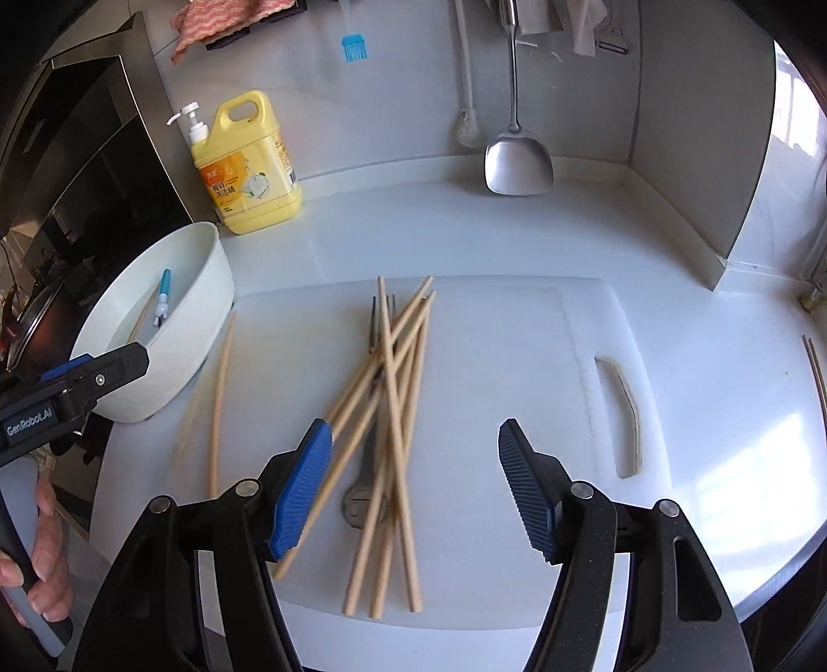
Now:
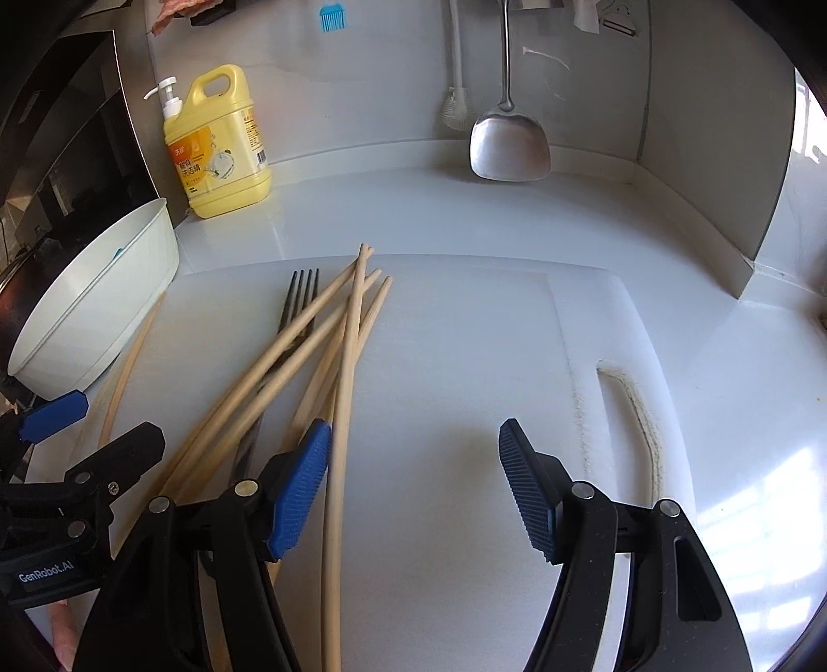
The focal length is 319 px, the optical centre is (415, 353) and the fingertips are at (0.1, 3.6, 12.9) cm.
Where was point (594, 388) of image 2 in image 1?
[596, 386]
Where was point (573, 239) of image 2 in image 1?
[576, 250]
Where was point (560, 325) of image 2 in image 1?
[569, 330]
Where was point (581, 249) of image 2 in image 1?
[582, 260]
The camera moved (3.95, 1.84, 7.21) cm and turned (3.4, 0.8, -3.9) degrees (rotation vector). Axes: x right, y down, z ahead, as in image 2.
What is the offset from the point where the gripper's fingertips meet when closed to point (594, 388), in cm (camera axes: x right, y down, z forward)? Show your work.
Same point in image 1: (596, 386)
Lens distortion: too large to triangulate
Estimated depth ≈ 13.5 cm
Right of the camera ≈ 8.6 cm
Down from the camera ≈ 1.7 cm
Offset = (right, down, depth) - fingertips = (8.6, 1.7, 13.5) - (0.1, 3.6, 12.9) = (8.5, -1.9, 0.6) cm
Between the fingers? no
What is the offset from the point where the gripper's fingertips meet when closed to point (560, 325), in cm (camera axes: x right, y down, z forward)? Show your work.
Same point in image 1: (569, 330)
Lens distortion: small
Corrected for the turn = (569, 330) rotated by (-3.4, -0.8, 3.9) degrees = (564, 359)
Parallax in y = 359 - 325 = 34 px
Pixels from centre = 359 - 353 = 6 px
Depth = (focal length * move down - pixels from centre * move ahead) / parallax = (319 * 1.84 - 6 * 7.21) / 34 = (586.96 - 43.26) / 34 = 543.7 / 34 = 16.0 cm
Right of the camera ≈ 7.9 cm
Down from the camera ≈ -1.5 cm
Offset = (right, down, depth) - fingertips = (7.9, -1.5, 16.0) - (0.1, 3.6, 12.9) = (7.8, -5.1, 3.1) cm
Between the fingers? no
